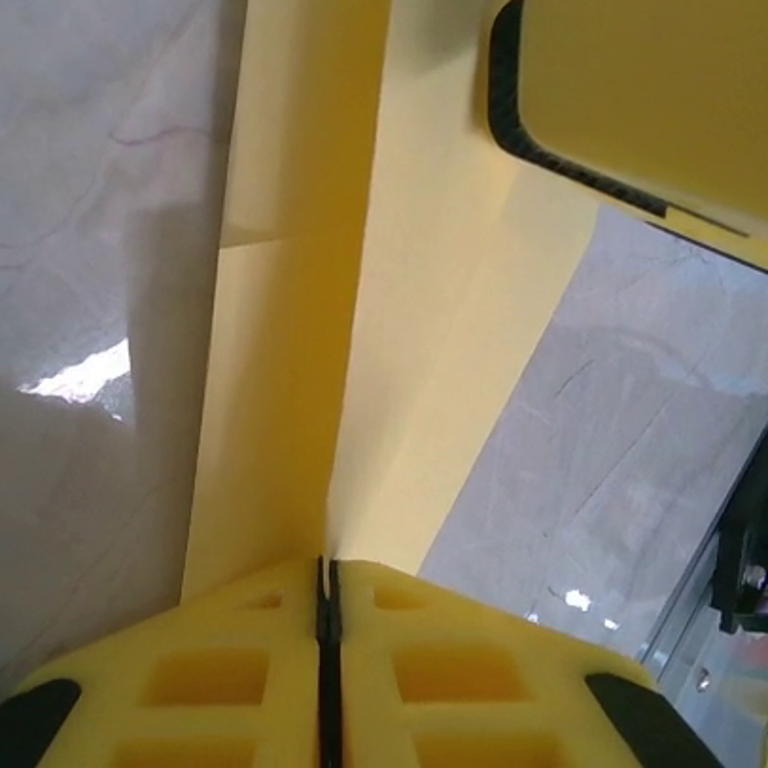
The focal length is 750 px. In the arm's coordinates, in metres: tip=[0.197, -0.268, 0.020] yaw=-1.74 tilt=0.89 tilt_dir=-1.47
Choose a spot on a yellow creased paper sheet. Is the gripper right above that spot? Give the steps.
Yellow creased paper sheet: pixel (398, 258)
Going straight down, the gripper lands at: (298, 584)
Error right in the image ≈ 0.015 m
Error up in the image ≈ 0.041 m
Image right, in the arm's axes = (cos(yaw), sin(yaw)) = (cos(-1.74), sin(-1.74)) = (-0.168, -0.986)
Image up, in the arm's axes = (-sin(yaw), cos(yaw)) = (0.986, -0.168)
Move = error right × image right + error up × image up = 0.015 × (-0.168, -0.986) + 0.041 × (0.986, -0.168) = (0.038, -0.022) m
New position = tip + move = (0.197, -0.268) + (0.038, -0.022) = (0.235, -0.290) m
Distance to move = √(0.038² + (-0.022)²) = 0.044 m
Lined up (within 0.02 m)? 0.044 ≥ 0.02, so no
